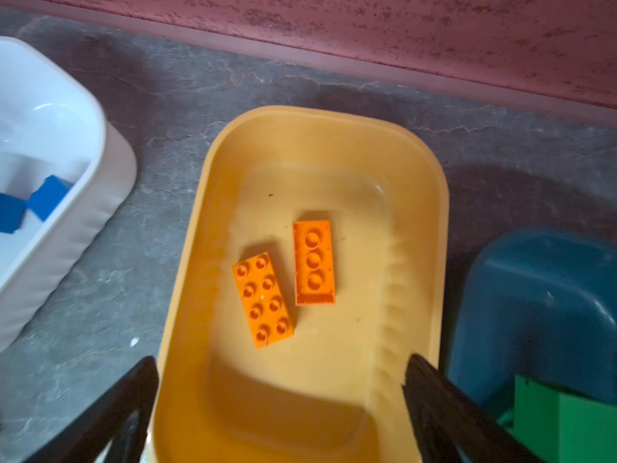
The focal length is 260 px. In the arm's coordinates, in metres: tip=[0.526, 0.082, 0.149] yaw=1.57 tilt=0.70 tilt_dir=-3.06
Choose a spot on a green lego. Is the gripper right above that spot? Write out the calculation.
Green lego: pixel (564, 417)
Where the gripper would land: (284, 331)
Gap right in the picture ≈ 0.162 m
Gap up in the picture ≈ -0.040 m
Picture right, in the arm's axes = (cos(yaw), sin(yaw)) = (cos(1.57), sin(1.57)) = (0.001, 1.000)
Picture up, in the arm's axes = (-sin(yaw), cos(yaw)) = (-1.000, 0.001)
Move = gap right * picture right + gap up * picture up = 0.162 * (0.001, 1.000) + (-0.040) * (-1.000, 0.001) = (0.040, 0.162) m
Target = tip + move = (0.526, 0.082) + (0.040, 0.162) = (0.566, 0.244) m
Length of the move = sqrt(0.040^2 + 0.162^2) = 0.167 m
Lined up (within 0.02 m)? 0.167 >= 0.02, so no
